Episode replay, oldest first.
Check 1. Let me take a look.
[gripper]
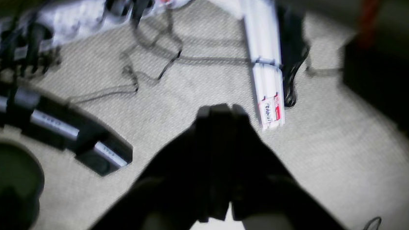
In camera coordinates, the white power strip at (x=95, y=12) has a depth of 407 mm.
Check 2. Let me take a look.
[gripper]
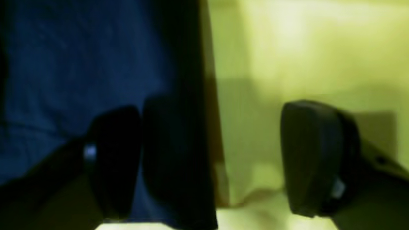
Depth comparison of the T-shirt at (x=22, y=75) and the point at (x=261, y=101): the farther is the T-shirt at (x=22, y=75).
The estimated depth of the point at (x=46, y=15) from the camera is 160 mm.
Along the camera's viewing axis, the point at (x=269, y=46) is 125 mm out.
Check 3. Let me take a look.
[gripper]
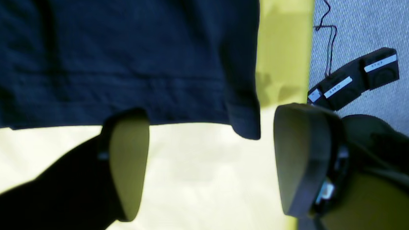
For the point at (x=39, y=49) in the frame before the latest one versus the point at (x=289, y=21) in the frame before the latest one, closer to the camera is the point at (x=289, y=21) in the frame before the latest one.
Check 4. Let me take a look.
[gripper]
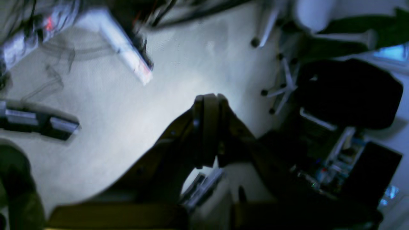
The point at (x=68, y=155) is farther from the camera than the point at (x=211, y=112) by 628 mm.
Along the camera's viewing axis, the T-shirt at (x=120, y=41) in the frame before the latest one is 175 mm out.
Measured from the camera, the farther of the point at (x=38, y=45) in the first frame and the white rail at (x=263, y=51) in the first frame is the white rail at (x=263, y=51) in the first frame.
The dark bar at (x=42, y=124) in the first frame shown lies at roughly 501 mm from the camera.
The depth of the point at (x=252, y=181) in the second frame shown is 132 mm.
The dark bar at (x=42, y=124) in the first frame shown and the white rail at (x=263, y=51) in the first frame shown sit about 450 mm from each other.
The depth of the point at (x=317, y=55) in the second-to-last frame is 802 mm.
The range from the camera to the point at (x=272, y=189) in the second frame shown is 128 mm.
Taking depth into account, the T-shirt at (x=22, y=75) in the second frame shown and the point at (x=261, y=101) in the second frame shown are 143 mm apart.
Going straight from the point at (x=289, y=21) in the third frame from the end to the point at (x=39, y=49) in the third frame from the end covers 142 mm.
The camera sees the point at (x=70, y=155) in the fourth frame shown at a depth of 729 mm.
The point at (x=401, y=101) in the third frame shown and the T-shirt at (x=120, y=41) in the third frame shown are 970 mm apart.
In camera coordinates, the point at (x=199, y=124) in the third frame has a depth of 202 mm.
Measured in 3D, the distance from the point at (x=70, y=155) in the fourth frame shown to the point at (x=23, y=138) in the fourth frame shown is 167 mm.
